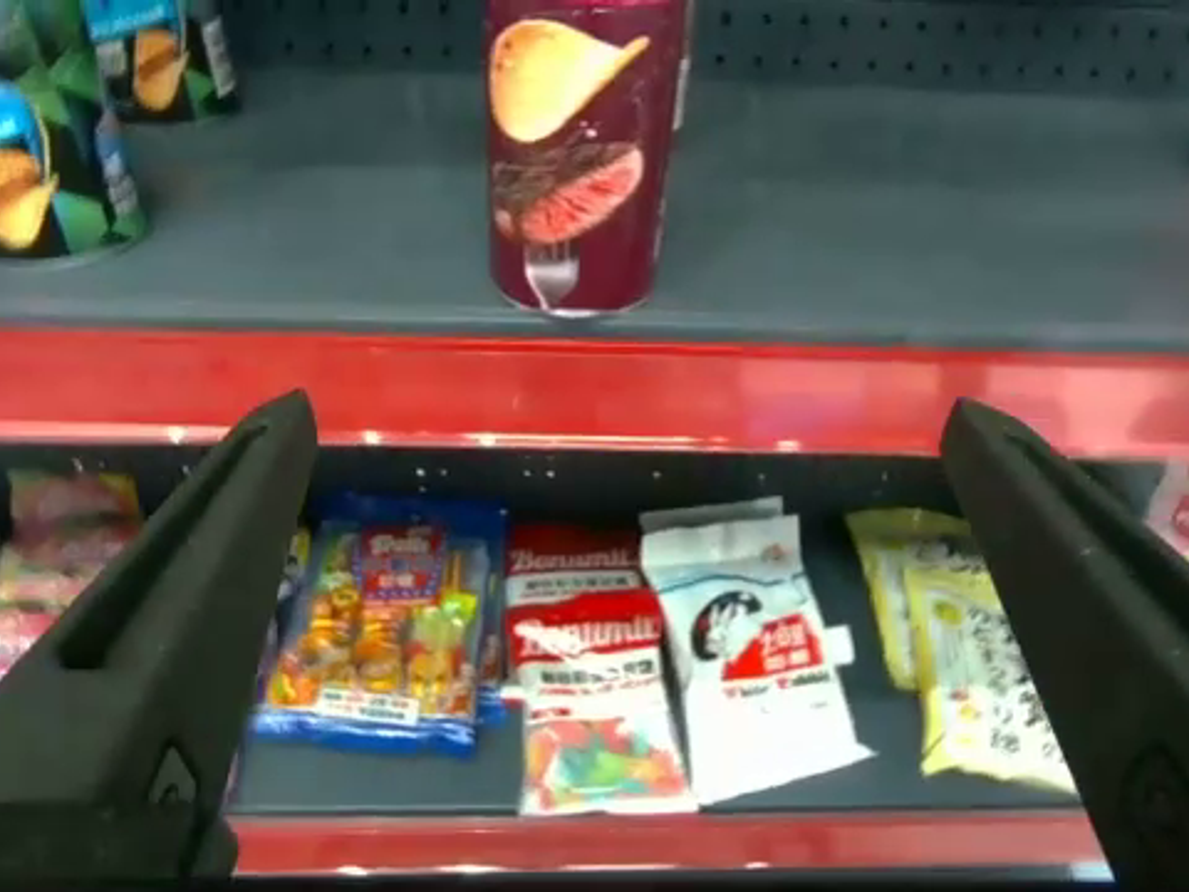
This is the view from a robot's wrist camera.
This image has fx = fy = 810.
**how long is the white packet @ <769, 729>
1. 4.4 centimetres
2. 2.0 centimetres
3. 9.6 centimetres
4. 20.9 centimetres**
4

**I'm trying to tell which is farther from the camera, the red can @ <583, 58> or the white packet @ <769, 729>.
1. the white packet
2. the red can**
1

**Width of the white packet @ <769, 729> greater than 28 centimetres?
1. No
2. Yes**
1

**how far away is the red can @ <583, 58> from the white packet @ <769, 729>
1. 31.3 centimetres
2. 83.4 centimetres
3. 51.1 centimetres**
3

